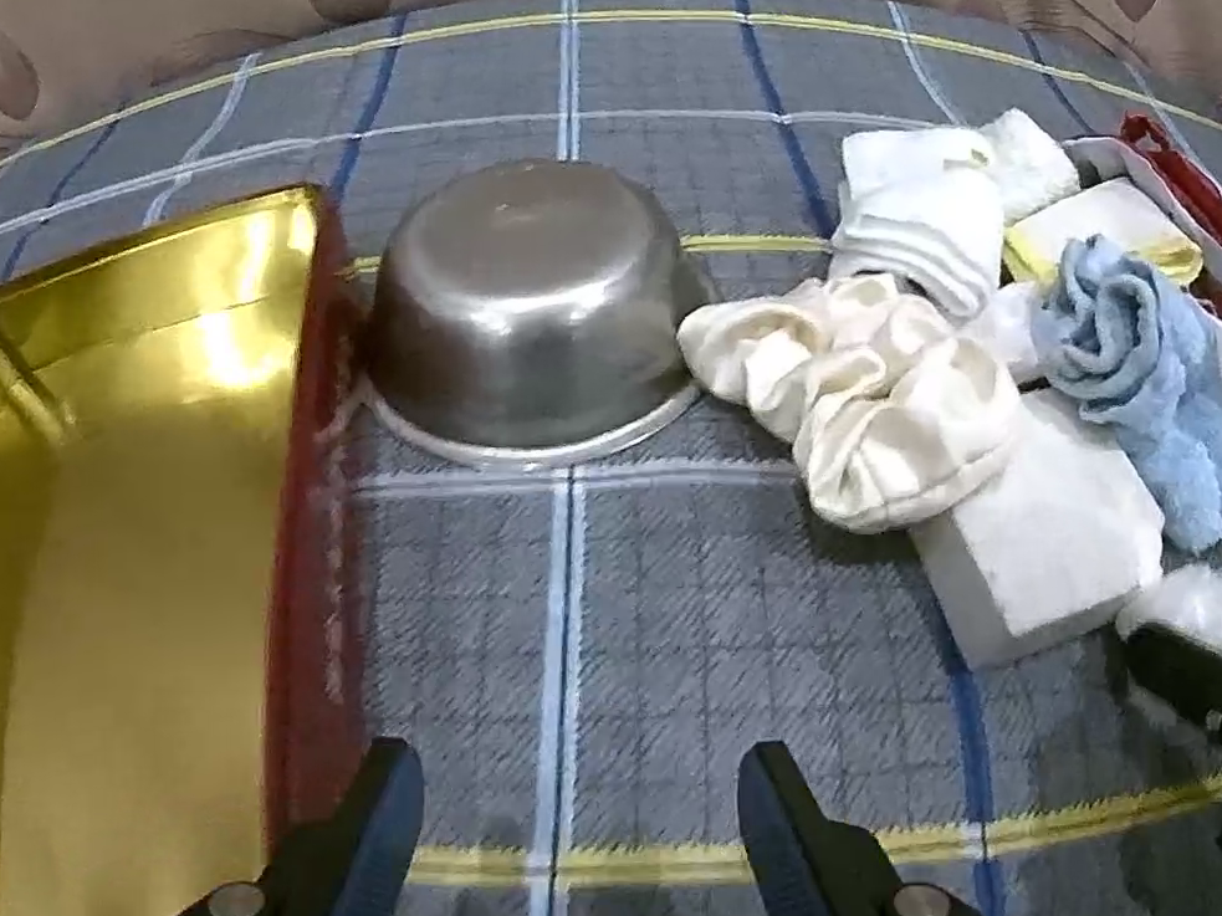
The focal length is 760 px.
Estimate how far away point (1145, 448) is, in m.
0.185
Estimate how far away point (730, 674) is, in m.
0.185
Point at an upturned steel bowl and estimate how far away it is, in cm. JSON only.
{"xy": [530, 327], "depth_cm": 20.6}
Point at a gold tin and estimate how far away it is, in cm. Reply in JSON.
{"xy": [45, 563], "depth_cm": 21.6}
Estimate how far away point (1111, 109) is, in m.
0.344
